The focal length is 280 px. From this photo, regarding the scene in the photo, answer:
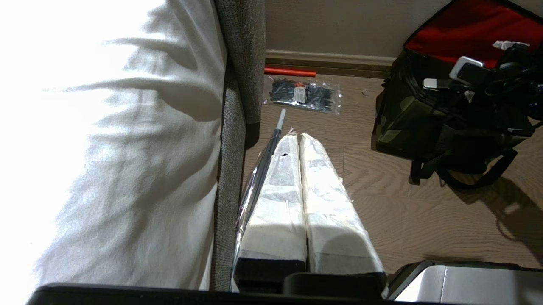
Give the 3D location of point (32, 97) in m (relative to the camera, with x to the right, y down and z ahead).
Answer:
(-0.128, -0.032, 0.146)

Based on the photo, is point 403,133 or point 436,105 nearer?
point 436,105

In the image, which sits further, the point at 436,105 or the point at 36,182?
the point at 436,105

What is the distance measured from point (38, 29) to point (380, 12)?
2.188ft

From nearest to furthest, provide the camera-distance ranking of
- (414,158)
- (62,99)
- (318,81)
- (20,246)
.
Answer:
1. (20,246)
2. (62,99)
3. (414,158)
4. (318,81)

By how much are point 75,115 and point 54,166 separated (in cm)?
3.1

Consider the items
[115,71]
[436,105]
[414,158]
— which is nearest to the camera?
[115,71]

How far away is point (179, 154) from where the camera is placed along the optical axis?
23.4cm

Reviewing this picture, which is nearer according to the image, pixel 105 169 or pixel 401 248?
pixel 105 169

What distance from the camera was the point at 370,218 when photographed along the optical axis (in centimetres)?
68.3

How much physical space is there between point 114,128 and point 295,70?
72.1 cm

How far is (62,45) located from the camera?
0.529ft

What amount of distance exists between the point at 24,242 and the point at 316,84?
77.8 cm

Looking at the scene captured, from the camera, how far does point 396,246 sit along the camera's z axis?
2.158 ft

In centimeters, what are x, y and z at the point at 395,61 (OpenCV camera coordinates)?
(33.8, -26.4, 74.6)

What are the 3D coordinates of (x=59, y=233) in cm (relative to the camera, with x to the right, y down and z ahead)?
(-10.4, 3.7, 13.5)

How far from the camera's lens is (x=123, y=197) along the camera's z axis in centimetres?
16.6

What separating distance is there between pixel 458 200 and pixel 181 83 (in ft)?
2.437

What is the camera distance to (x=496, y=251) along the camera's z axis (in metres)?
0.652

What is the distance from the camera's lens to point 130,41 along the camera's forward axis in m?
0.185

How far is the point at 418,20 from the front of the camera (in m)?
0.647

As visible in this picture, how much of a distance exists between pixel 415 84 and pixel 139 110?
2.002 feet

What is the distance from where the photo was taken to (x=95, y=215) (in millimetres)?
149
